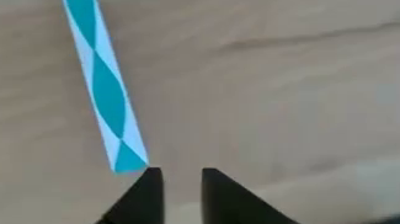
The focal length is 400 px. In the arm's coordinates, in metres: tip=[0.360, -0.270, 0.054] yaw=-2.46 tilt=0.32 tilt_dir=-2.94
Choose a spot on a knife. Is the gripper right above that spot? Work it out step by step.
Knife: pixel (85, 34)
Where the gripper would land: (135, 107)
Error right in the picture ≈ -0.018 m
Error up in the picture ≈ 0.030 m
Picture right, in the arm's axes = (cos(yaw), sin(yaw)) = (cos(-2.46), sin(-2.46)) = (-0.777, -0.630)
Picture up, in the arm's axes = (-sin(yaw), cos(yaw)) = (0.630, -0.777)
Move = error right × picture right + error up × picture up = -0.018 × (-0.777, -0.630) + 0.030 × (0.630, -0.777) = (0.033, -0.012) m
Target = tip + move = (0.360, -0.270) + (0.033, -0.012) = (0.393, -0.282) m
Distance to move = √(0.033² + (-0.012)²) = 0.035 m
Lined up (within 0.02 m)? 0.035 ≥ 0.02, so no
